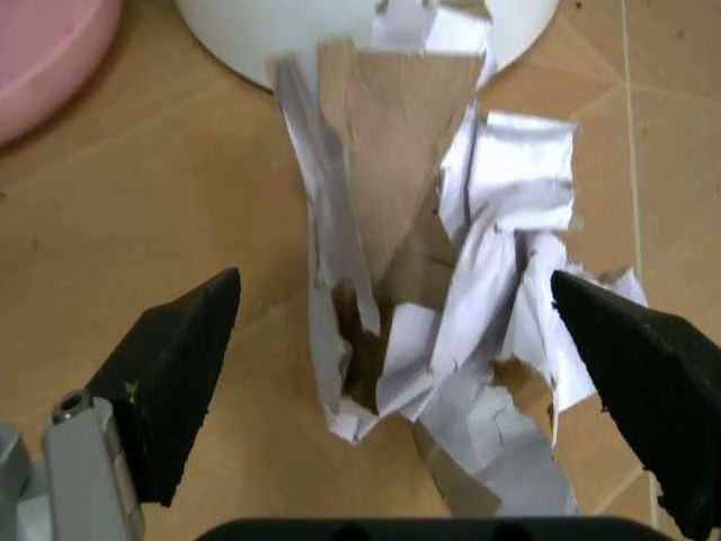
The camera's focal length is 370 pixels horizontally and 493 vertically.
front-most of pixel 123,273, pixel 144,411	pixel 144,411
front-most of pixel 264,415, pixel 33,71	pixel 264,415
front-most of pixel 180,86, pixel 652,210	pixel 652,210
